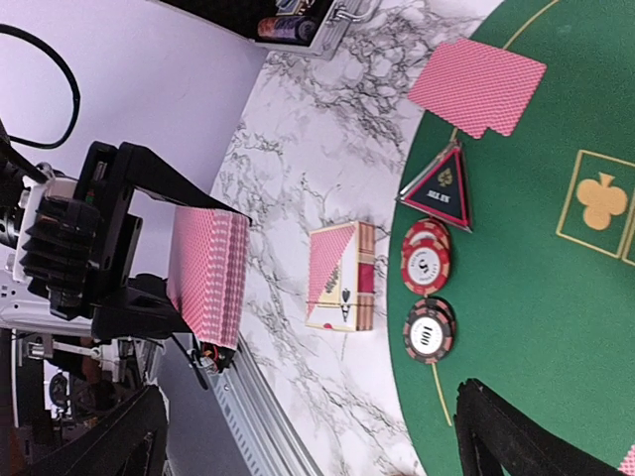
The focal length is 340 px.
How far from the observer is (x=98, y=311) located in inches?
6.10

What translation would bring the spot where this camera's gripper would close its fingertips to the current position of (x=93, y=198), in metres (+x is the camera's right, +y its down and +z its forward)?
(-0.115, -0.071, 0.062)

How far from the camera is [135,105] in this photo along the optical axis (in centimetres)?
50.0

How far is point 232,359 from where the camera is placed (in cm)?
45.2

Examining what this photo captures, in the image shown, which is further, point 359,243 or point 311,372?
point 311,372

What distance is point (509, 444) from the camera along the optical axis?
0.204ft

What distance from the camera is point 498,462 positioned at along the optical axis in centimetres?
7.2

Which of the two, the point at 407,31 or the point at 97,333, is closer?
the point at 97,333

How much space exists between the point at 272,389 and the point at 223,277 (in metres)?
0.272

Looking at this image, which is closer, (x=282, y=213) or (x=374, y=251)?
(x=374, y=251)

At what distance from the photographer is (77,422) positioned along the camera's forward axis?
6.739 feet

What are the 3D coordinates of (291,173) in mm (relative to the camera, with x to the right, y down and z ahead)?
(-22, -75, 406)

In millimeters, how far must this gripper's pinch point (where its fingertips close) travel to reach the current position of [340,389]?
214

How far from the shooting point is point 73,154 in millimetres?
481

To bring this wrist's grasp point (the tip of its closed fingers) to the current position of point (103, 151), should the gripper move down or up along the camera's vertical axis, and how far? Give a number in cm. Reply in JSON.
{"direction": "up", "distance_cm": 9.7}

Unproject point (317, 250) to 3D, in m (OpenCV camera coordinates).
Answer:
(0.007, 0.014, 0.314)

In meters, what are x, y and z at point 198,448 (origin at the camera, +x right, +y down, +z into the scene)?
(-0.199, 0.384, 0.513)

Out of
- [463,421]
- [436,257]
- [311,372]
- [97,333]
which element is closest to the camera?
[463,421]

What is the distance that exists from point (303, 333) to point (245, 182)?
0.253 meters

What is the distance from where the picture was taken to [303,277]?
0.357 meters

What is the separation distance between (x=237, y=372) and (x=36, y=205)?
0.397 metres

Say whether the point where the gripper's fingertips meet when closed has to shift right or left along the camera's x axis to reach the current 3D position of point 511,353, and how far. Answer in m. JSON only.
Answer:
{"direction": "right", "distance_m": 0.125}

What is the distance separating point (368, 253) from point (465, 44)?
19.7 centimetres

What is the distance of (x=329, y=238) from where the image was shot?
303 mm

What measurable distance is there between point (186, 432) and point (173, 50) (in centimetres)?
70.2

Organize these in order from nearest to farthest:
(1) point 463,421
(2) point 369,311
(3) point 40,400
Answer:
(1) point 463,421 < (2) point 369,311 < (3) point 40,400

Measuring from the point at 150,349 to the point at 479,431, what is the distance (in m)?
0.917
